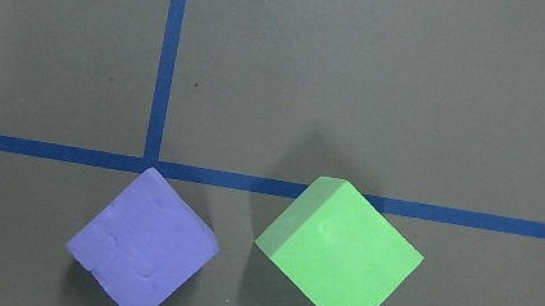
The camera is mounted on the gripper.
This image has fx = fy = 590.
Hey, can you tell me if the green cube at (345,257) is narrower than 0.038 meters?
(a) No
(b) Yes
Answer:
(a) No
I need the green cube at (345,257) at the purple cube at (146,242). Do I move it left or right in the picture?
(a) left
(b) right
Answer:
(a) left
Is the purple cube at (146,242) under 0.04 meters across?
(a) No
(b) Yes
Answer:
(a) No
